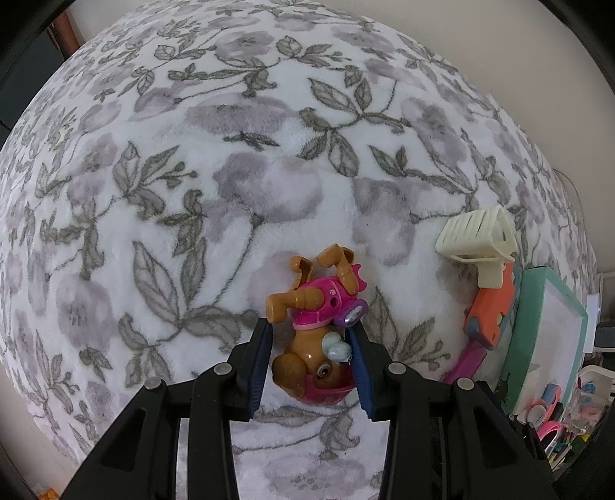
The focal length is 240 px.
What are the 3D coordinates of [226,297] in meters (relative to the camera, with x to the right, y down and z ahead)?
(-0.045, 0.019, 0.128)

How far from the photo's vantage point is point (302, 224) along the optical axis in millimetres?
138

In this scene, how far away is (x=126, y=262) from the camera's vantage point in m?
0.12

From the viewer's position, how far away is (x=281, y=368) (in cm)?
9.4

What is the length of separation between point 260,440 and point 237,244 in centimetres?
12.6

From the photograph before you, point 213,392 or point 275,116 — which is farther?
point 275,116

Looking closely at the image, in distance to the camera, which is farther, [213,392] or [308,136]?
[308,136]

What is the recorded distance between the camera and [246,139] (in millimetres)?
141

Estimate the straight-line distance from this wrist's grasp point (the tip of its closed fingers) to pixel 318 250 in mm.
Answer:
44

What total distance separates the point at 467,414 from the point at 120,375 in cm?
18.9

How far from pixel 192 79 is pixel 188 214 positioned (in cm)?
13.9

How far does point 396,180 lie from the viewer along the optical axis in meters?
0.15

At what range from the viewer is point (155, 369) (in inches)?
4.56

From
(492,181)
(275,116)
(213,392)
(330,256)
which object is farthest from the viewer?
(492,181)

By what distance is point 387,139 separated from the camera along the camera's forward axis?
15.4 centimetres

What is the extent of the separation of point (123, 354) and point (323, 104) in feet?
0.76

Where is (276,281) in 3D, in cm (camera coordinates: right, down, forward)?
(-1.7, 1.0, 13.3)

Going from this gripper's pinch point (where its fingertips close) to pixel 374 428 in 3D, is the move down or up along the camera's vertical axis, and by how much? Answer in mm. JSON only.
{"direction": "down", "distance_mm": 78}

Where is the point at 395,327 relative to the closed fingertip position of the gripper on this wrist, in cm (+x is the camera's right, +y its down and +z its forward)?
(5.7, 0.5, 0.8)

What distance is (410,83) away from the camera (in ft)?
0.56

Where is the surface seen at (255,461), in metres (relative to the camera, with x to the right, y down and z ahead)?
(-0.034, 0.133, 0.116)

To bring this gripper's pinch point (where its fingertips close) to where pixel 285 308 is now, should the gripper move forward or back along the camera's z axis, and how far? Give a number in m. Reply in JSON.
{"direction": "back", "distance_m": 0.027}

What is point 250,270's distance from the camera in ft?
0.43

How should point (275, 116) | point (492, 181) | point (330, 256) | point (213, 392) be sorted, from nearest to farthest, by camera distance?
point (213, 392)
point (330, 256)
point (275, 116)
point (492, 181)

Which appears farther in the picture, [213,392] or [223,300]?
[223,300]

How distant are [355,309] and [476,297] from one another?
11.0cm

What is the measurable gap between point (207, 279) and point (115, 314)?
0.245 feet
